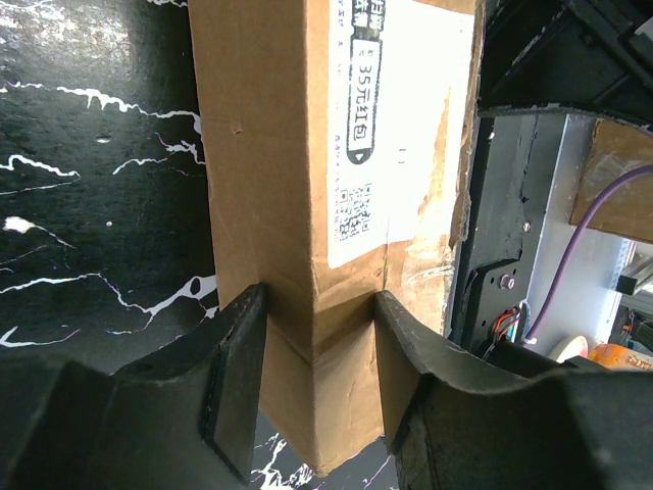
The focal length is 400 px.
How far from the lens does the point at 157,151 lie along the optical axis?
14.6cm

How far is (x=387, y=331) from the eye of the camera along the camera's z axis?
0.387 ft

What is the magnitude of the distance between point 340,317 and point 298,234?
0.033 meters

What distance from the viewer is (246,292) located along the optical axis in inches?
5.26

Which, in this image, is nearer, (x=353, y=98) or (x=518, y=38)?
(x=353, y=98)

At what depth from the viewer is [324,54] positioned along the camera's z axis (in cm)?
9.9

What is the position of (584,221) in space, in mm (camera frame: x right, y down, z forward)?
(249, -27, 383)

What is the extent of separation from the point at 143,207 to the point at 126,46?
0.180 feet

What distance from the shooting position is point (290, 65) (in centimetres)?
9.9

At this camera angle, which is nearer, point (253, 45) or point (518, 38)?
point (253, 45)

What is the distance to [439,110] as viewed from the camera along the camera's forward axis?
0.134 meters

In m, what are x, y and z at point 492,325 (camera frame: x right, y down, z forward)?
(0.152, 0.071, 0.366)

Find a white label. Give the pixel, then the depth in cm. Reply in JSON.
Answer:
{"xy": [393, 123], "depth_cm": 12.2}

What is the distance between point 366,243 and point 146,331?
9.9 cm

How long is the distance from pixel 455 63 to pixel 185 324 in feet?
0.480

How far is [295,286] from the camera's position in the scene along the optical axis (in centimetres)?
12.2

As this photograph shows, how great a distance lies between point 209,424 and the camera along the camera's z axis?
0.072m

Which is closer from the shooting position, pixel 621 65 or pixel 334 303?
pixel 334 303
